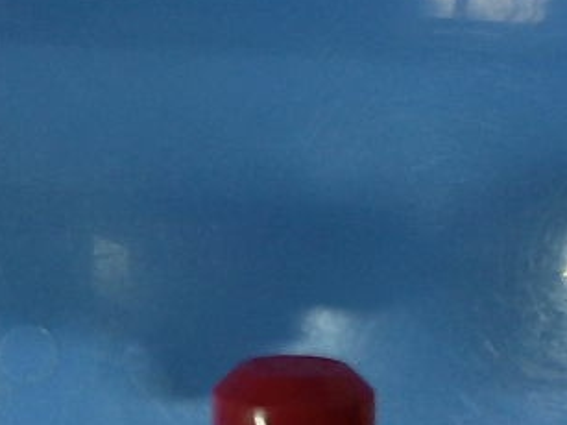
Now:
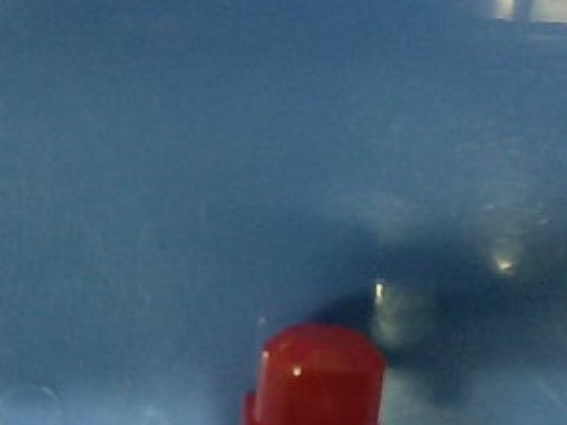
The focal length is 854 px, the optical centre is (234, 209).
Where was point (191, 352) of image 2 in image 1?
[167, 296]
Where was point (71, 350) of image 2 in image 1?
[64, 296]
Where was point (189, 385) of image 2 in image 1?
[166, 325]
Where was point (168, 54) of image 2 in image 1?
[146, 40]
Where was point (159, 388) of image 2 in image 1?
[140, 328]
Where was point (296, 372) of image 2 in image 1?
moved
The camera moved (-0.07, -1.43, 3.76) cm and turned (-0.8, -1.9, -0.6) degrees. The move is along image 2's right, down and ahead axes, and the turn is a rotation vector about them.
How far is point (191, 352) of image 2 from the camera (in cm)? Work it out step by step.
Same point in image 1: (167, 296)
Lens distortion: small
Without the rotation = (167, 296) rotated by (0.8, 1.9, 0.6) degrees = (195, 283)
Shift in y = 283 - 352 = -69 px
Pixels from centre = 283 - 209 = 74 px
Depth = (focal length × move down - pixels from centre × move ahead) / shift = (854 × (-1.43) - 74 × 3.76) / (-69) = (-1221.22 - 278.24) / (-69) = -1499.46 / (-69) = 21.7 cm
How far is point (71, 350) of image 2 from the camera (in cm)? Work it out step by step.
Same point in image 1: (64, 296)
Lens distortion: small
Without the rotation = (64, 296) rotated by (0.8, 1.9, 0.6) degrees = (93, 282)
Shift in y = 282 - 350 = -68 px
Pixels from centre = 282 - 209 = 73 px
Depth = (focal length × move down - pixels from centre × move ahead) / shift = (854 × (-1.43) - 73 × 3.76) / (-68) = (-1221.22 - 274.48) / (-68) = -1495.7 / (-68) = 22.0 cm
